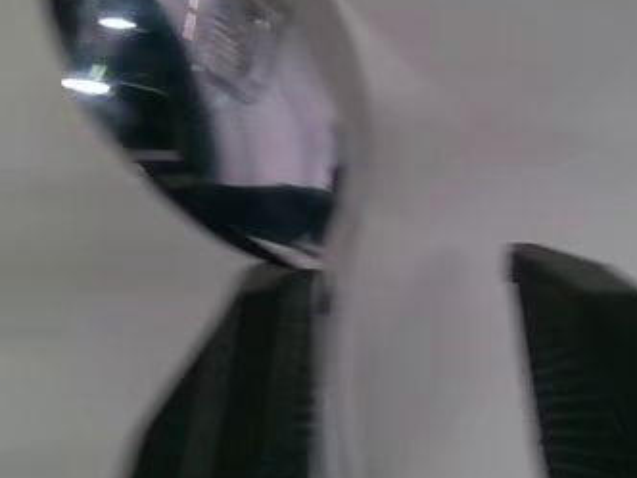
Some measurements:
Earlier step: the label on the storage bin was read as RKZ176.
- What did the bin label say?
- RKZ176
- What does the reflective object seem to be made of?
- It seems to be made of polished metal.
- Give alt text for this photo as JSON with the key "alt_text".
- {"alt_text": "Blurry close-up of a shiny curved object and dark gripper fingers against pale grey surfaces"}
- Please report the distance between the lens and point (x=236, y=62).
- 9.2 cm
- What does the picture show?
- A blurry close-up shows a shiny, curved, mirror-like object against pale grey surfaces, with two dark gripper fingers at the bottom.
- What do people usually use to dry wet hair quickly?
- A hair dryer
